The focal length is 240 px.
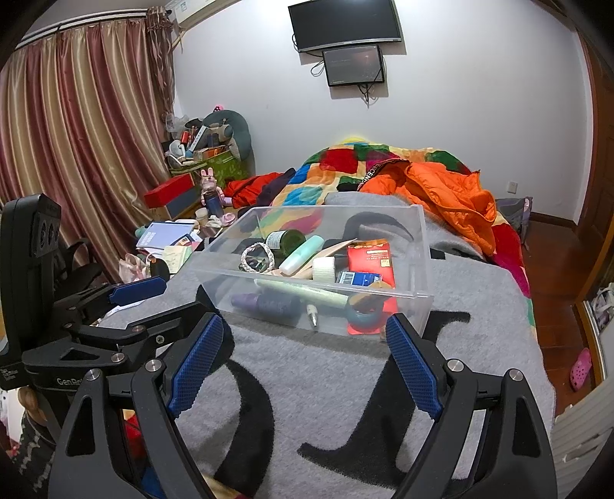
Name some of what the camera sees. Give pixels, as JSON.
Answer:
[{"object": "box", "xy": [420, 269]}]

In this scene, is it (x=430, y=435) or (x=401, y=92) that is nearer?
(x=430, y=435)

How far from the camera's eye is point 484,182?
137.0 cm

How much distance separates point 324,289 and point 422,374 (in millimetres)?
126

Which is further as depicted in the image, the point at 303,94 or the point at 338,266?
the point at 303,94

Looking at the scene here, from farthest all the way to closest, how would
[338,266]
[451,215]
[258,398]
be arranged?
[451,215]
[338,266]
[258,398]

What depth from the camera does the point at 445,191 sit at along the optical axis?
0.44m

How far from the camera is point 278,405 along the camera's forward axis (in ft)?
0.56

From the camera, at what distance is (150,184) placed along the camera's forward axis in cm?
162.6

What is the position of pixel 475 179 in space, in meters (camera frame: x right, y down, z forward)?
(0.497, -0.216, 0.522)

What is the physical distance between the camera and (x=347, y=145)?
910 millimetres

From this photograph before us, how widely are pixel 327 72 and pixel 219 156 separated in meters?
1.03

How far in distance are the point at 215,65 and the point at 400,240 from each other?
2167 mm

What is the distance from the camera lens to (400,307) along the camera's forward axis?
0.17 m

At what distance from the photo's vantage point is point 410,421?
0.14 m

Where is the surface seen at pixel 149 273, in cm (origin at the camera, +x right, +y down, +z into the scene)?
(-57.1, 6.8, 75.5)

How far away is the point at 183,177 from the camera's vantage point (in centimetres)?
119.3

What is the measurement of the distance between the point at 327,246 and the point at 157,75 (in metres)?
2.30
